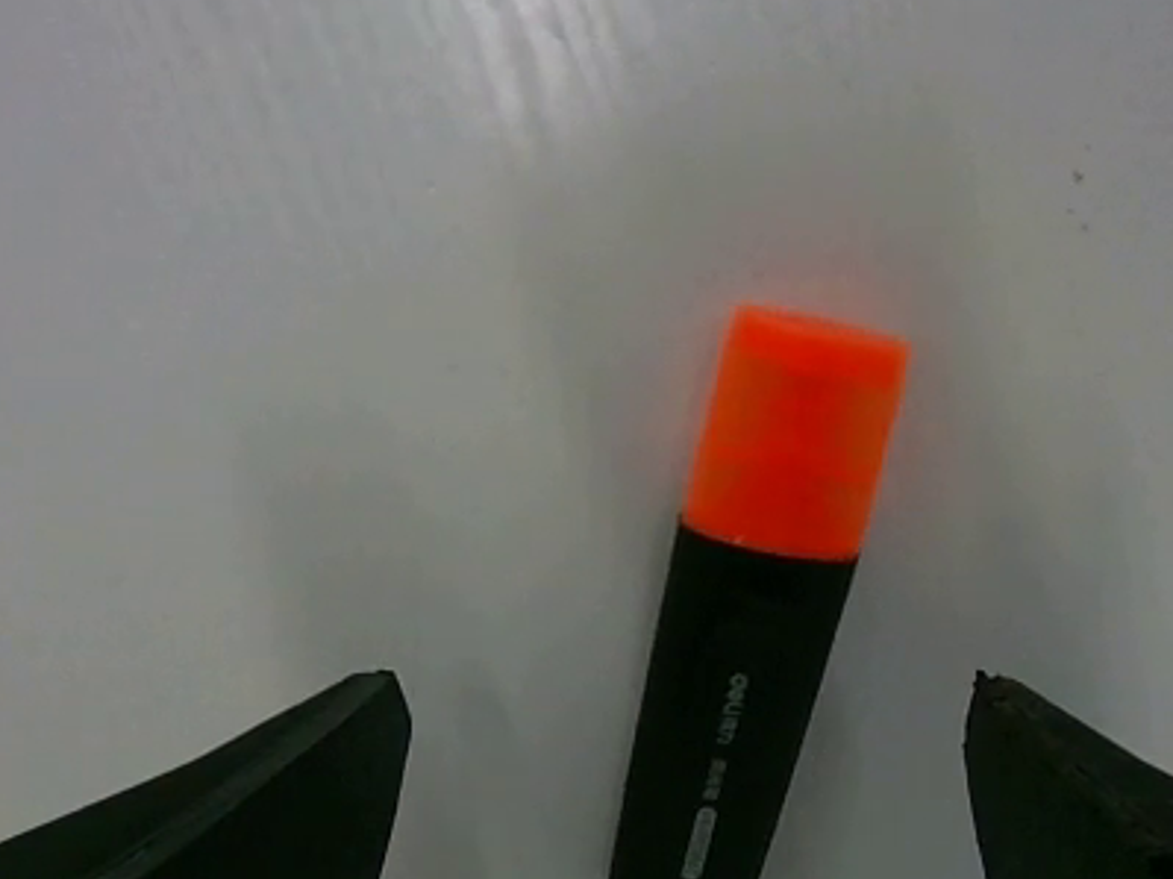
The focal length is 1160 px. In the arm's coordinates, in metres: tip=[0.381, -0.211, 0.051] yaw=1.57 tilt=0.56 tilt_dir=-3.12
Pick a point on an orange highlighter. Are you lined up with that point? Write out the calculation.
Orange highlighter: at (806, 401)
Going straight down, the gripper lands at: (685, 639)
Gap right in the picture ≈ 0.017 m
Gap up in the picture ≈ 0.036 m
Picture right, in the arm's axes = (cos(yaw), sin(yaw)) = (cos(1.57), sin(1.57)) = (0.001, 1.000)
Picture up, in the arm's axes = (-sin(yaw), cos(yaw)) = (-1.000, 0.001)
Move = gap right · picture right + gap up · picture up = 0.017 · (0.001, 1.000) + 0.036 · (-1.000, 0.001) = (-0.036, 0.017) m
Goal = tip + move = (0.381, -0.211) + (-0.036, 0.017) = (0.345, -0.194) m
Distance to move = √((-0.036)² + 0.017²) = 0.040 m
Lined up (within 0.02 m)? 0.040 ≥ 0.02, so no
